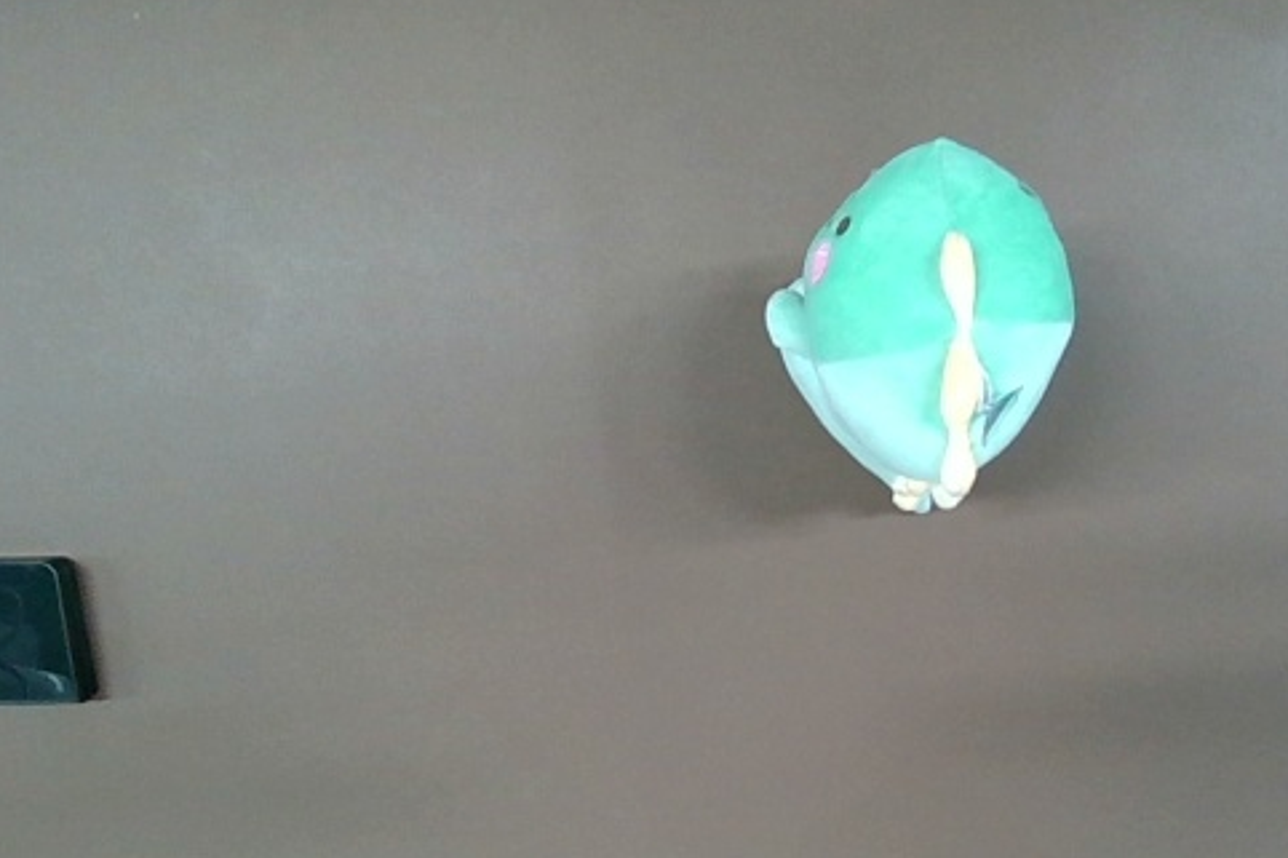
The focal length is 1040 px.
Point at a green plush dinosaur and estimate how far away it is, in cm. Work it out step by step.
Pixel: (923, 324)
Edges: (832, 215), (1030, 413)
Apparent size = √((1030 - 832)² + (413 - 215)²) = 280 px
Physical size ≈ 10.6 cm
Distance from the camera = focal length × physical size / apparent size = 1040 × 10.6 / 280 = 39.4 cm
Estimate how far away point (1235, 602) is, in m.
0.565
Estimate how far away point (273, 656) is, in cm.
59.2
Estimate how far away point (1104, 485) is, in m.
0.555
